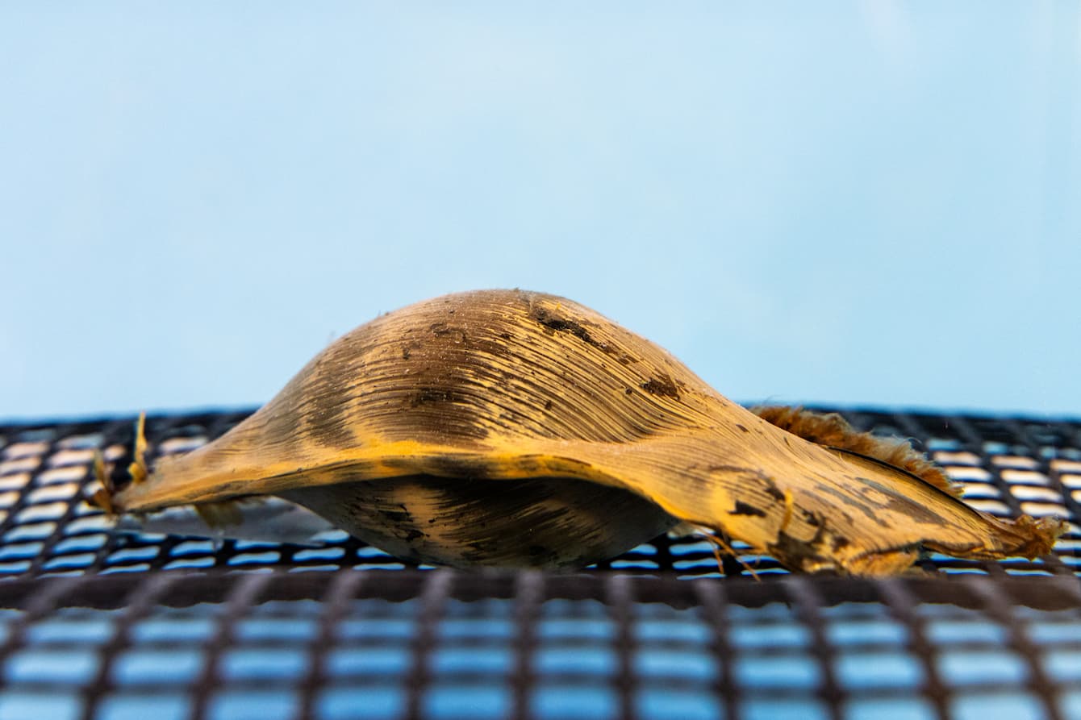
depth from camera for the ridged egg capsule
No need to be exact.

15 cm

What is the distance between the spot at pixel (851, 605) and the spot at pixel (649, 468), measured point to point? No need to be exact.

3 cm

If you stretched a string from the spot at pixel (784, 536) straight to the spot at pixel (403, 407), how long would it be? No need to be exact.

4 cm

